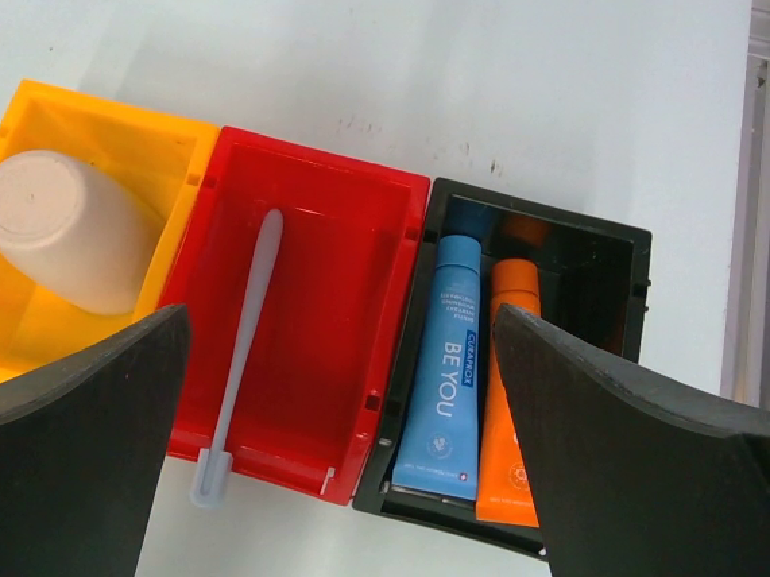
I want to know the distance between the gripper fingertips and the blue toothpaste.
6.4 inches

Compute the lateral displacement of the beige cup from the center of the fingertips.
5.2 inches left

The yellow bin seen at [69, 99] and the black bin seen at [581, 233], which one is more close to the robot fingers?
the black bin

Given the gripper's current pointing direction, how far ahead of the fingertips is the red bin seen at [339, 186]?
5.8 inches

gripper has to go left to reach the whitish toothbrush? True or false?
true

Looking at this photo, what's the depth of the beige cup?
9.8 inches

